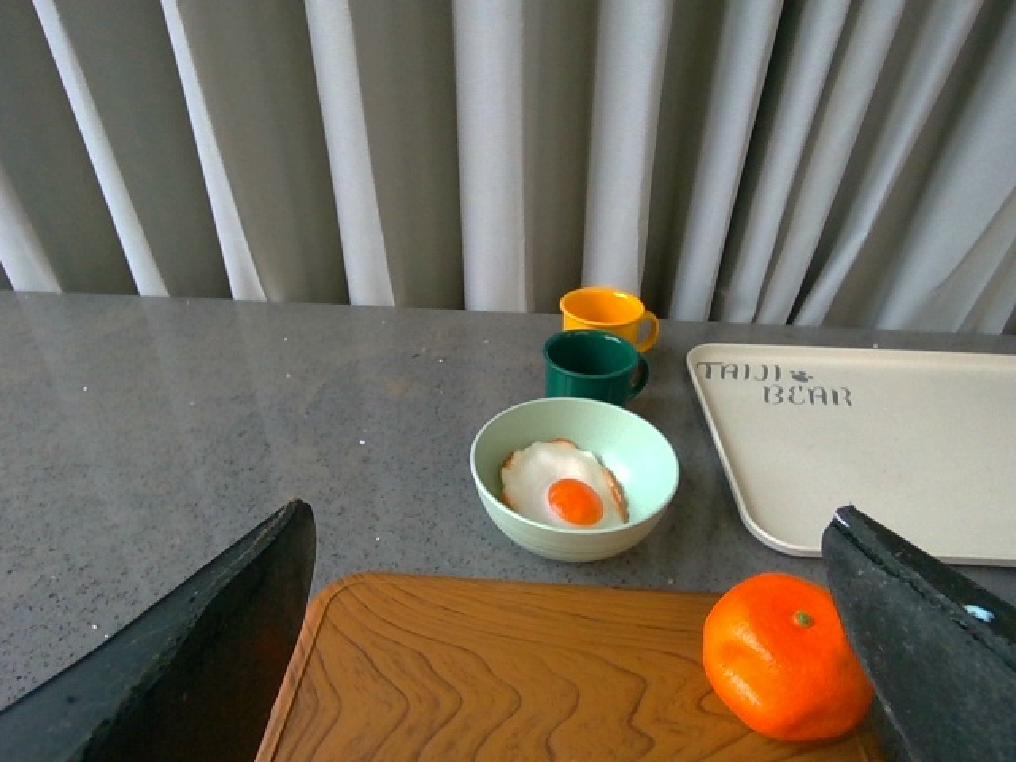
Report the depth value at the fried egg at <559, 484>. Give it in centimeters.
=> 41.3 centimetres
In the real world, how wide is the pale green bowl at <629, 445>, in centimeters?
=> 12.4 centimetres
Report the depth value at the orange at <781, 662>. Give it in centimeters.
=> 27.3 centimetres
For this photo, is the pale green bowl at <629, 445> or the wooden board at <415, 667> closer to the camera?
=> The wooden board
